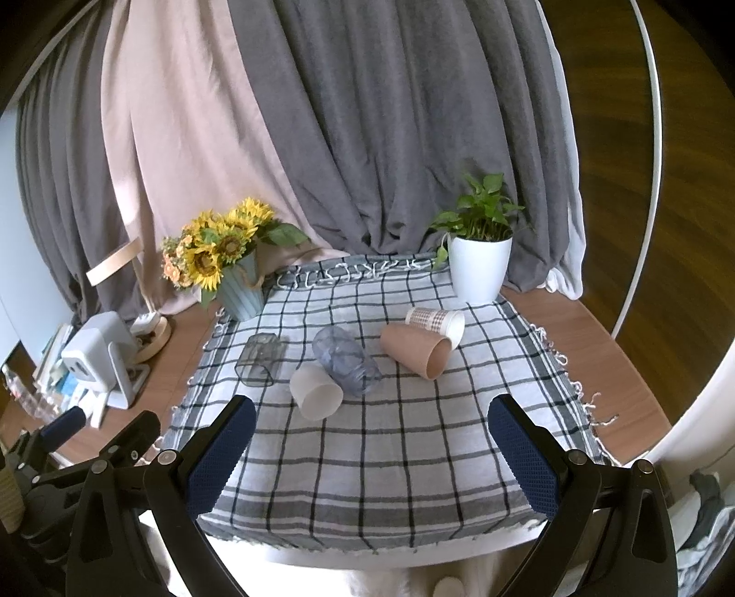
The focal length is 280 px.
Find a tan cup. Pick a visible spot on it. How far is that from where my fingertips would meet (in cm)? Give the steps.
Where the fingertips would meet: pixel (373, 393), depth ≈ 12.9 cm
Tan cup: pixel (419, 349), depth ≈ 42.4 cm
Forward = object depth − fingertip depth = 42.4 − 12.9 = 29.5 cm
Right of the fingertips ≈ 7.2 cm
Down from the fingertips ≈ 1.4 cm
Total distance = √(forward² + right² + down²) = √(29.5² + 7.2² + 1.4²) = 30.4 cm
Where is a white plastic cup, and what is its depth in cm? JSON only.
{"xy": [448, 324], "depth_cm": 45.7}
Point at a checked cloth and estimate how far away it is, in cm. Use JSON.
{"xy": [407, 467], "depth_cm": 32.9}
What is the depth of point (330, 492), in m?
0.309
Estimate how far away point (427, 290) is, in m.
0.656
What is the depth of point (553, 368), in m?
0.411
